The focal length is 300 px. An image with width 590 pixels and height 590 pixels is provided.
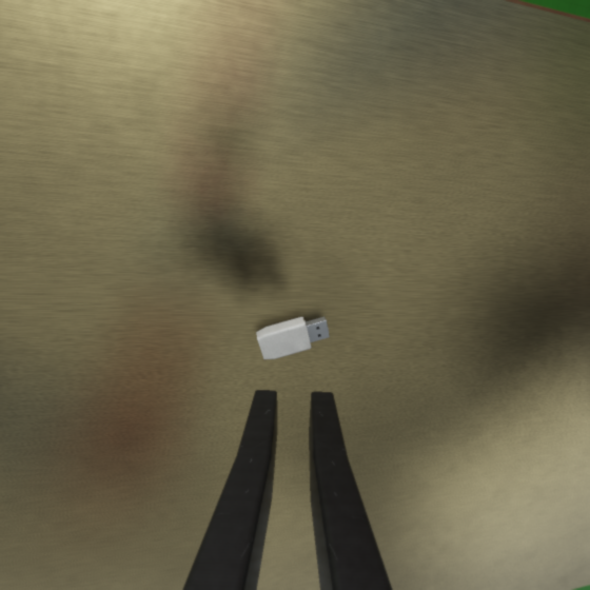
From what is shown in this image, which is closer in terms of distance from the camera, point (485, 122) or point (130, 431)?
point (485, 122)

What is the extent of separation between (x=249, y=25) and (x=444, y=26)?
0.08 metres

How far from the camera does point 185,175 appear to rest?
0.427ft

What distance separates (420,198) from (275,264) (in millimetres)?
82

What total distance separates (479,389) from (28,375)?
0.29m

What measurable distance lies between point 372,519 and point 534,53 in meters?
0.36

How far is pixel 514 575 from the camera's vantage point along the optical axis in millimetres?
443

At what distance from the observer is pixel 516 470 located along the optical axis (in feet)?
0.99

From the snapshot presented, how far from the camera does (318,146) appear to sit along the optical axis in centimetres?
13.5

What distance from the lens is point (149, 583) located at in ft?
0.87

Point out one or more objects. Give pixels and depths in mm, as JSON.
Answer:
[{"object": "USB stick", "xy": [291, 336], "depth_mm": 167}]

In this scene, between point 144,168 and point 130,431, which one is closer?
point 144,168

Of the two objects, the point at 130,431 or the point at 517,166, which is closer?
the point at 517,166

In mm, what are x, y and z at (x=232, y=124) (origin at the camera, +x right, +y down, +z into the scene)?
(-26, -70, 125)

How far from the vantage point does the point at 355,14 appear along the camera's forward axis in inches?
4.59

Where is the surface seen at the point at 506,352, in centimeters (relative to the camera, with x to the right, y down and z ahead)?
(15.4, 4.2, 22.1)

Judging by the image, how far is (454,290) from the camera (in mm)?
186

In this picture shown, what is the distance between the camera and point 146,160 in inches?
4.92
